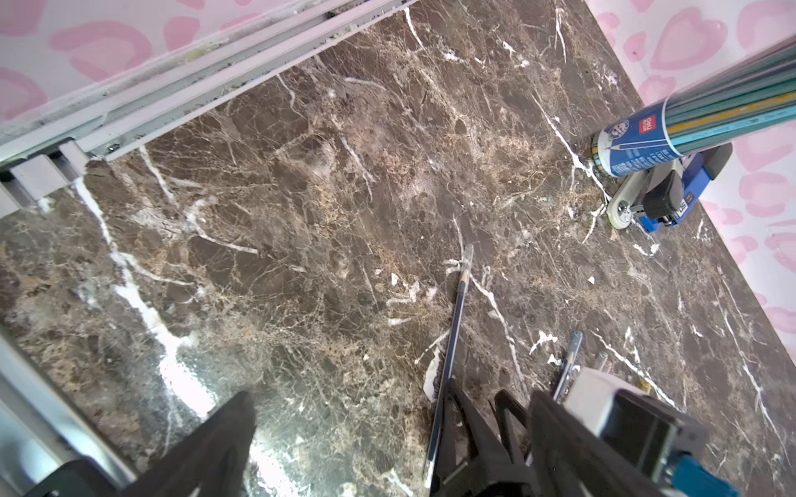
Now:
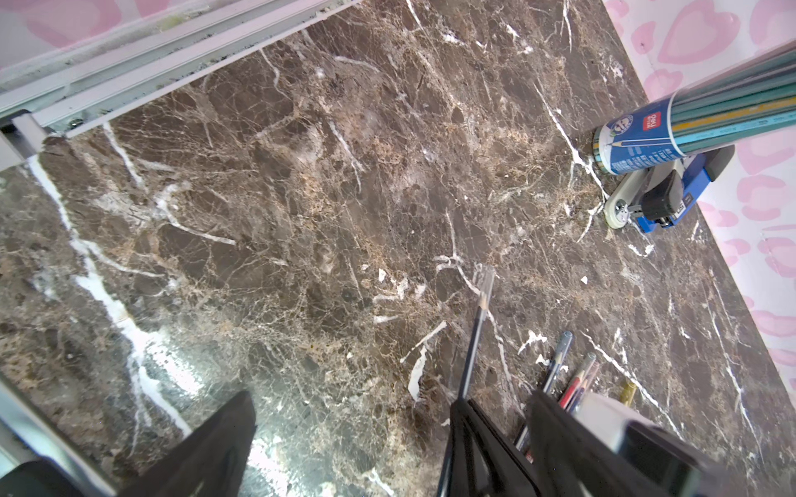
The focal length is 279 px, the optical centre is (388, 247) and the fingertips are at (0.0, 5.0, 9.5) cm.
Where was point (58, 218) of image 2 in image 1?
[100, 233]
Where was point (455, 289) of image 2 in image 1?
[465, 291]
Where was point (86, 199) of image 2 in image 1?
[124, 215]
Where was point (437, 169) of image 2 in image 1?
[443, 177]
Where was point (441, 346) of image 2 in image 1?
[453, 347]
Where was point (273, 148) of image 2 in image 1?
[290, 163]
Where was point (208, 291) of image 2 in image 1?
[233, 298]
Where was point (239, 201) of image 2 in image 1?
[260, 213]
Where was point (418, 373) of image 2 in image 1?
[432, 374]
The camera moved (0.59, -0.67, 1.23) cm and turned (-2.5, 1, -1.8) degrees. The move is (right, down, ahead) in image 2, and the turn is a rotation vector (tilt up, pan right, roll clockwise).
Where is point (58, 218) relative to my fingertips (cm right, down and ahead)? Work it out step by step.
Match in image 1: (100, 233)
Lens distortion: small
Corrected for the turn = (100, 233) rotated by (2.5, -1, 1.8) degrees = (89, 211)
Parallax in x = 89 − 58 = 31 px
Pixels from centre = 89 − 388 = -299 px
Depth = (focal length × move right − pixels from centre × move ahead) / parallax = (279 × 0.59 − (-299) × 1.23) / 31 = (164.61 − (-367.77)) / 31 = 532.38 / 31 = 17.2 cm
Right of the camera = (x − centre x) × depth / focal length = (58 − 388) × 17.2 / 279 = -20.3 cm
Down from the camera = (y − centre y) × depth / focal length = (218 − 247) × 17.2 / 279 = -1.8 cm
From the fingertips = (right, down, depth) − fingertips = (-20.3, -1.8, 17.2) − (0.0, 5.0, 9.5) = (-20.3, -6.8, 7.7) cm
Between the fingers? no
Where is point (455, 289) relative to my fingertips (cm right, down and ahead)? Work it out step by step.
Match in image 1: (465, 291)
Lens distortion: small
Corrected for the turn = (465, 291) rotated by (2.5, -1, 1.8) degrees = (458, 281)
Parallax in y = 281 − 289 = -8 px, too small to triangulate
Depth by eye ≈ 27.2 cm
Right of the camera ≈ 6.5 cm
Down from the camera ≈ 3.8 cm
From the fingertips = (right, down, depth) − fingertips = (6.5, 3.8, 27.2) − (0.0, 5.0, 9.5) = (6.5, -1.2, 17.7) cm
Between the fingers? no
